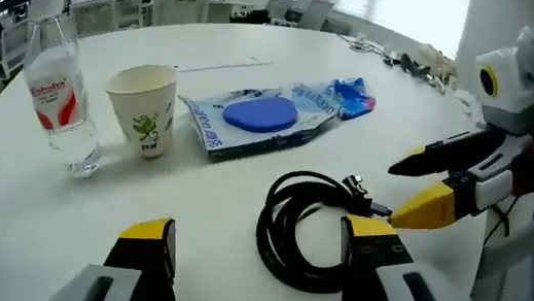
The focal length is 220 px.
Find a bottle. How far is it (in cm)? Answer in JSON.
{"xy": [68, 90], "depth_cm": 12.8}
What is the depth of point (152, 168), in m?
0.20
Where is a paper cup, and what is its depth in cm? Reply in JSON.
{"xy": [152, 131], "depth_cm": 19.4}
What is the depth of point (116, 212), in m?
0.15
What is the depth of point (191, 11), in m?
1.73
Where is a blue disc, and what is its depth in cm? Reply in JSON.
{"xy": [262, 113], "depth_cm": 29.3}
